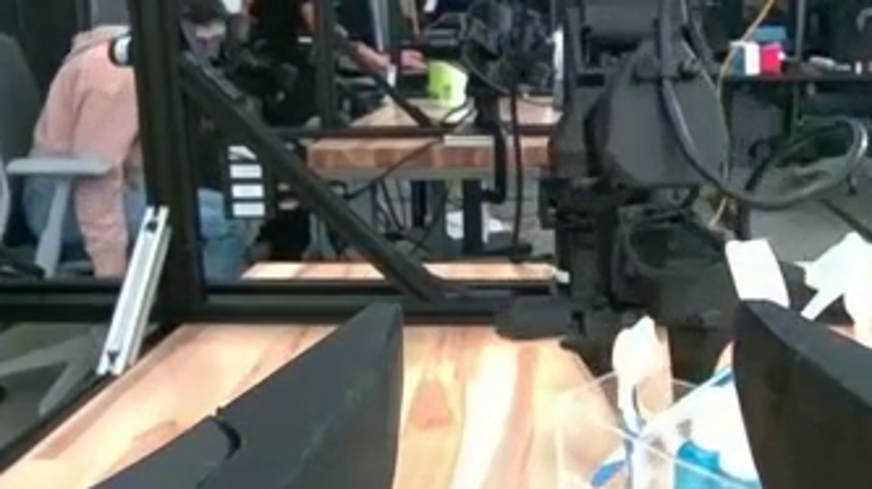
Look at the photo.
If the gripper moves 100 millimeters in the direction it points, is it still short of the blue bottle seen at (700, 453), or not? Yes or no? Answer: Yes
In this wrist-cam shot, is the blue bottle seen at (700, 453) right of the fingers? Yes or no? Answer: Yes
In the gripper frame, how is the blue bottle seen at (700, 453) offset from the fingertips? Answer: 80 millimeters to the right; 192 millimeters down; 236 millimeters forward
